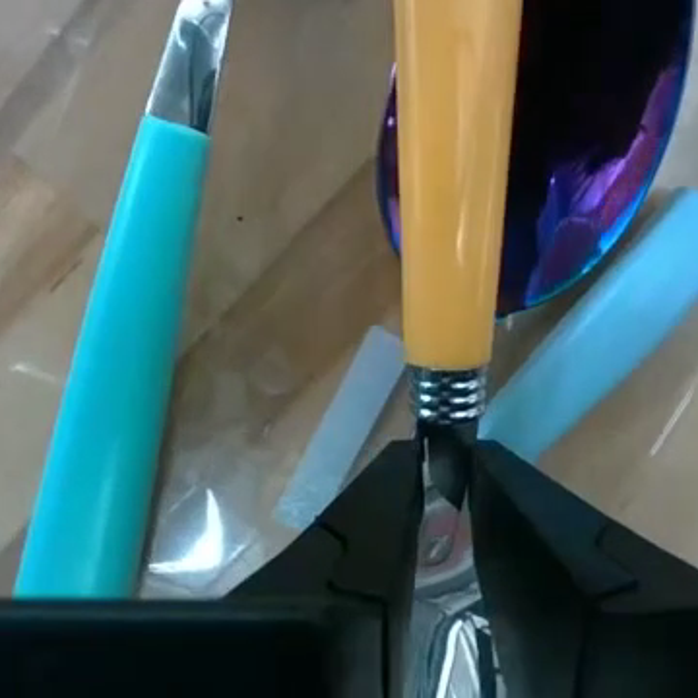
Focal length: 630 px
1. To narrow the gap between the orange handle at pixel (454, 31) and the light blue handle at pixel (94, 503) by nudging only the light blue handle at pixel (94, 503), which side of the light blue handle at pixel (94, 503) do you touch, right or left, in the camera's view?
left
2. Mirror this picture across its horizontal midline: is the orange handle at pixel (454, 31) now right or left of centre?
right
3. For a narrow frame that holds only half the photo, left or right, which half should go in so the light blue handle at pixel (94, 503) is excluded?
right
